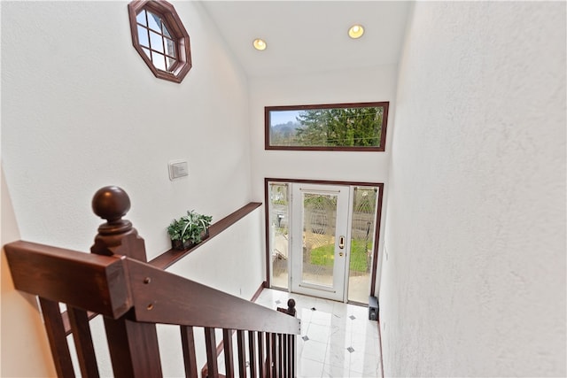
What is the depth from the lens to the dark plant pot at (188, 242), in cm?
228.3
